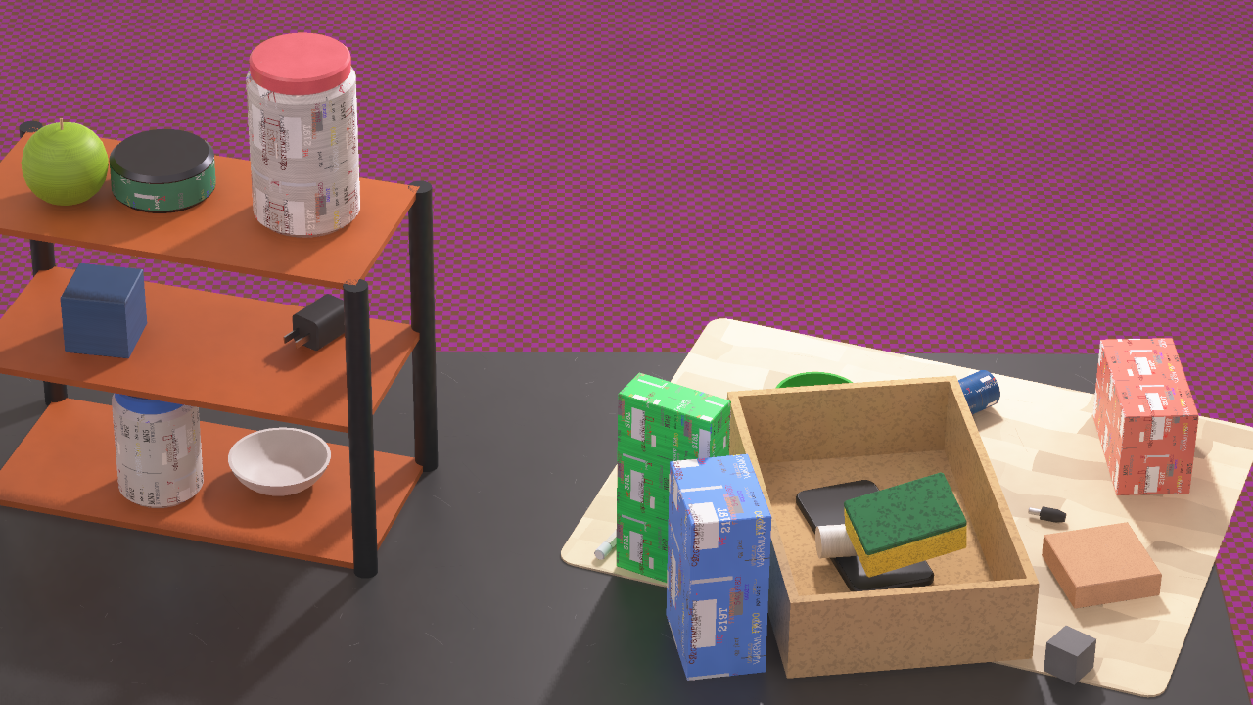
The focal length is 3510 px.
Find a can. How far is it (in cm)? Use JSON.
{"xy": [162, 170], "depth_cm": 283.1}
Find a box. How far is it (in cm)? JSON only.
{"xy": [1101, 565], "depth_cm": 288.5}
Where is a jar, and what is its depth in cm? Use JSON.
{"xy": [157, 450], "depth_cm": 293.0}
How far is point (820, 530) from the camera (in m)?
2.895
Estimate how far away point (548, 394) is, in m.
3.132
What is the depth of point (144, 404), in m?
2.908
